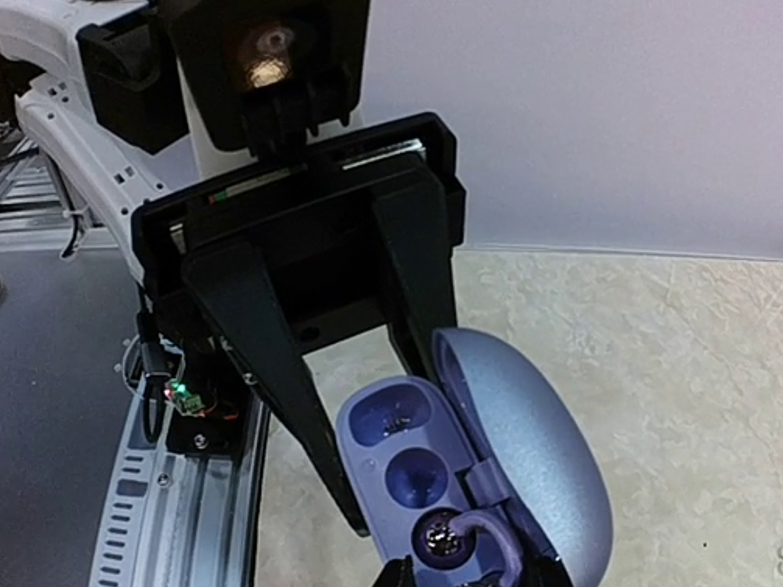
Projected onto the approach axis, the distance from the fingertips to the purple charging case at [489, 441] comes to 1.1 cm.
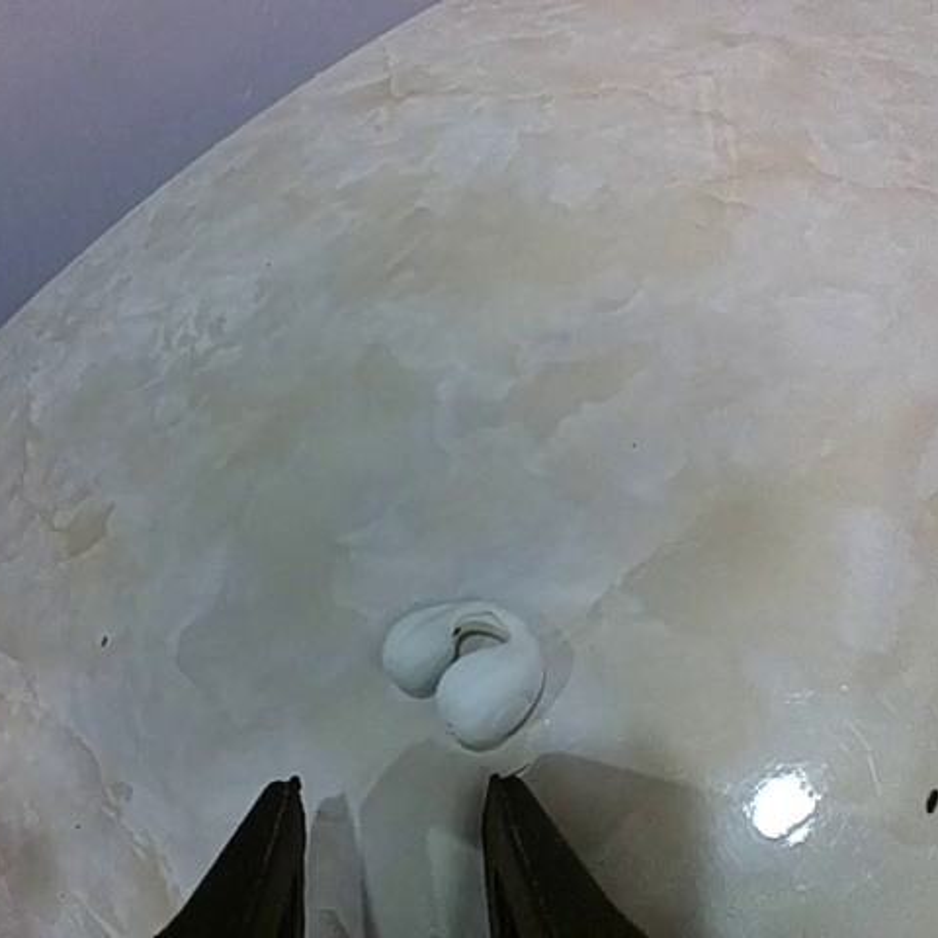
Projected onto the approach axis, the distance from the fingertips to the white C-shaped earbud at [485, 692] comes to 1.8 cm.
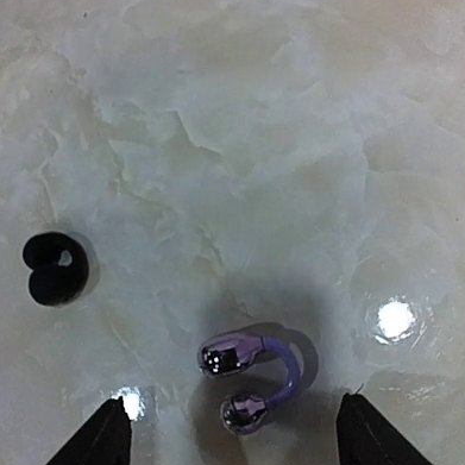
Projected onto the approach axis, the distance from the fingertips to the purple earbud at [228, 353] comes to 1.8 cm.
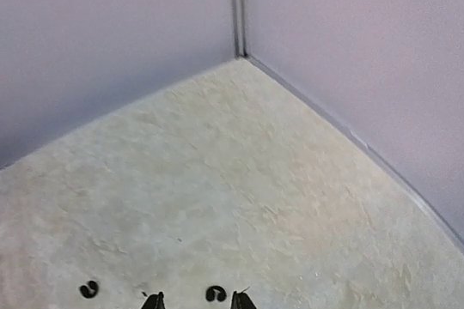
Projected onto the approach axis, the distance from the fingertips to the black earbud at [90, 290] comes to 19.4 cm.
